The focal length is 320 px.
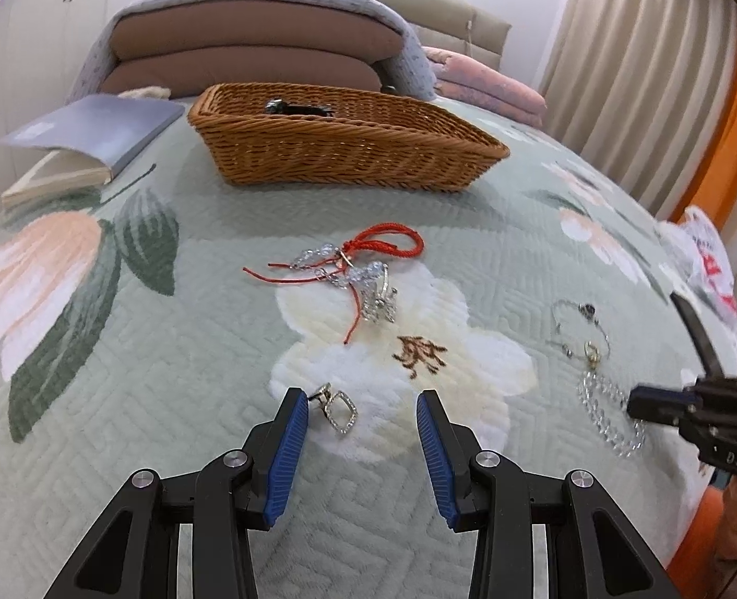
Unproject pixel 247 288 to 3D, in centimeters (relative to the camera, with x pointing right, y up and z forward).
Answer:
(-6.3, 0.6, 16.0)

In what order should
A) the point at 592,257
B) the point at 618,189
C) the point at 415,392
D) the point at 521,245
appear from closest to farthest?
1. the point at 415,392
2. the point at 521,245
3. the point at 592,257
4. the point at 618,189

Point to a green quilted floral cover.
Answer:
(110, 373)

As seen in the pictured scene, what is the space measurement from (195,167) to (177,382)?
0.218m

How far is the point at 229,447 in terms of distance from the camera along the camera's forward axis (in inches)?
4.08

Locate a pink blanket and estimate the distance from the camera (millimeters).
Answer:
(486, 86), 1115 millimeters

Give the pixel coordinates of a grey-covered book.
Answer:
(84,134)

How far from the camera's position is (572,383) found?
0.537ft

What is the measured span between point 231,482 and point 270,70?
2.231 ft

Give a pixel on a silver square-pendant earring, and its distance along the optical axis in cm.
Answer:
(340,410), 12.6 cm

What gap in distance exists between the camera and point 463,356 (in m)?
0.161

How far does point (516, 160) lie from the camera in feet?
1.740

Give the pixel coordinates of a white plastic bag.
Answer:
(705, 259)

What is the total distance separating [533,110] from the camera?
1224mm

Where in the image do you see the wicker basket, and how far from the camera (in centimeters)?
(330, 150), 22.2 centimeters

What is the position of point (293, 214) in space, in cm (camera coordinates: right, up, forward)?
(-5.3, 6.0, 21.7)

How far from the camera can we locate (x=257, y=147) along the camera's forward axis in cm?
20.0

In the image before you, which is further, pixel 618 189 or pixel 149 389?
pixel 618 189

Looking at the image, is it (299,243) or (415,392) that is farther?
(299,243)

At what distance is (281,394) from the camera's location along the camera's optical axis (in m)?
0.124

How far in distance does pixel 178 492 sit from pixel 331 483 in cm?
5.8

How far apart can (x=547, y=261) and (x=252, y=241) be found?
24.3cm

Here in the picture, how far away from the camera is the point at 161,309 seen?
5.44 inches
